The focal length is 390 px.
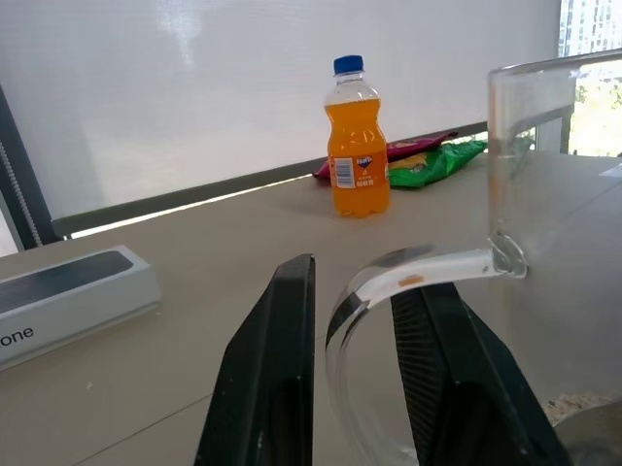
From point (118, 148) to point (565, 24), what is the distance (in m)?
1.246

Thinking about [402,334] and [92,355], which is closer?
[402,334]

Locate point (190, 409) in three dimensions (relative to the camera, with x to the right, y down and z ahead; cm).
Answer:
(-5.4, 7.8, 17.3)

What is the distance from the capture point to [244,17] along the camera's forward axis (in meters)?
0.668

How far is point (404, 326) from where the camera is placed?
7.5 centimetres

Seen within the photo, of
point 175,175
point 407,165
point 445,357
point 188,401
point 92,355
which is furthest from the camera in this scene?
point 175,175

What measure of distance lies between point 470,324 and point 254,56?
725 mm

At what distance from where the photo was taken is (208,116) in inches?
26.72

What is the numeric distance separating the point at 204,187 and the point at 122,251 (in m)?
0.400

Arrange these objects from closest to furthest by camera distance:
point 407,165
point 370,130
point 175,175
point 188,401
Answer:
point 188,401
point 370,130
point 407,165
point 175,175

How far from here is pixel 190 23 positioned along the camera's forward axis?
2.074ft

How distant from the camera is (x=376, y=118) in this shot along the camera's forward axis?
0.394 meters

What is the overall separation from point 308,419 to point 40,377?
218mm

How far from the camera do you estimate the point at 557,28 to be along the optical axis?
1130mm

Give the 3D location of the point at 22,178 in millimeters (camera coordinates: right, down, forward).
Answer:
(-427, -86, 564)

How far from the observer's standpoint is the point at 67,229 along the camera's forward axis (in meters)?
0.599

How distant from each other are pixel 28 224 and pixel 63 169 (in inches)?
3.83

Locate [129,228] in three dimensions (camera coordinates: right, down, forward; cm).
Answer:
(-22.4, -0.9, 47.4)

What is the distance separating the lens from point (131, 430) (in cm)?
16.5

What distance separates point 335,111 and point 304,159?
407mm

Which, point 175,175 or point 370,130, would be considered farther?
point 175,175

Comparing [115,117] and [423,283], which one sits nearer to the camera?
[423,283]

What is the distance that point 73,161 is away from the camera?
1.949 ft
